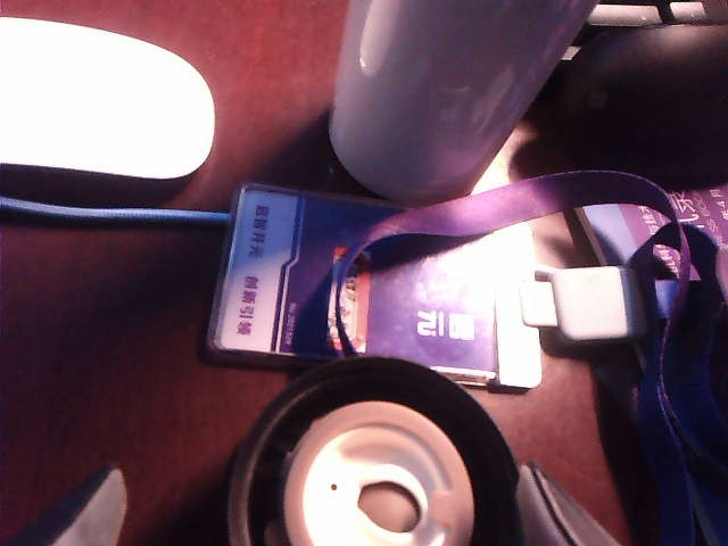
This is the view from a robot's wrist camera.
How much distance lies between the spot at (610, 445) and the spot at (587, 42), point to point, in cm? Approx. 14.7 cm
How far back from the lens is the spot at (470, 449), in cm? Approx. 11.3 cm
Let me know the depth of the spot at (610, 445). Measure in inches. Approx. 6.6 in
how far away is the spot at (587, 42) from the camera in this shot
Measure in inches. Approx. 7.9 in
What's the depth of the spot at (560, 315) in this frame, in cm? Approx. 17.5 cm
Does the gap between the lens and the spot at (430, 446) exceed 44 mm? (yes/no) Yes
